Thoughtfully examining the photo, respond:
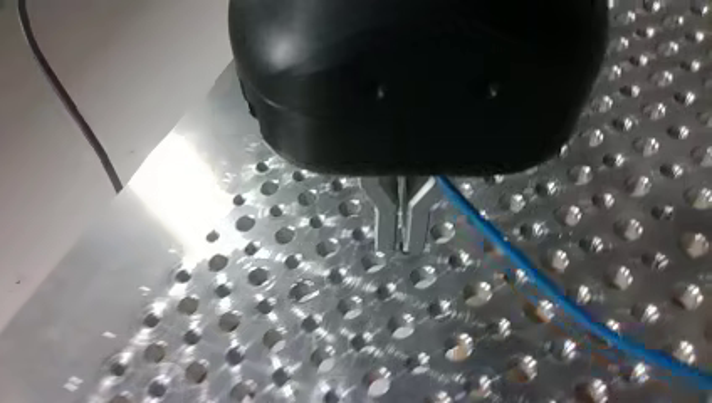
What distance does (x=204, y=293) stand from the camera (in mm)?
200

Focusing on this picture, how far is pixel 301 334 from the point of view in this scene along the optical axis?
0.18 m

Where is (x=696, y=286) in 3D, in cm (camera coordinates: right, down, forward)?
(10.7, 2.2, 16.3)

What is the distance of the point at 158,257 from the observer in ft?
0.70

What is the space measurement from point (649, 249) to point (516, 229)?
43 mm

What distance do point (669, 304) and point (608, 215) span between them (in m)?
0.04

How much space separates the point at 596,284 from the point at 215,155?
174mm

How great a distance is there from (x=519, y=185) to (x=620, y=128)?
0.05 m

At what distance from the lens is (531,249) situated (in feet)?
0.60

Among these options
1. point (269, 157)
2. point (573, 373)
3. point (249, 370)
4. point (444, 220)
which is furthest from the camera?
point (269, 157)

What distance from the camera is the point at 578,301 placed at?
0.549 ft

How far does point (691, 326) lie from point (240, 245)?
0.16 m

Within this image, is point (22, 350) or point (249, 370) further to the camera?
point (22, 350)

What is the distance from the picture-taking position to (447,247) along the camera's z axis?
190 millimetres

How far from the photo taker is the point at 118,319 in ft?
0.66

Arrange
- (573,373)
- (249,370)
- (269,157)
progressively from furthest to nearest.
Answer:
(269,157), (249,370), (573,373)

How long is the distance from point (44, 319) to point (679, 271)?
23.7cm

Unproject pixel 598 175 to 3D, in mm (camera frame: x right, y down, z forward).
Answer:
(90, -16, 195)

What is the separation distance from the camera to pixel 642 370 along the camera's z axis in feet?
0.50

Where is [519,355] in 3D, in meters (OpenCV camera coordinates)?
(0.050, 0.044, 0.162)

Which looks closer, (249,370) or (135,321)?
(249,370)

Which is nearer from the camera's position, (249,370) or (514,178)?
(249,370)

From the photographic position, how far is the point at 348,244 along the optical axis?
0.655 feet
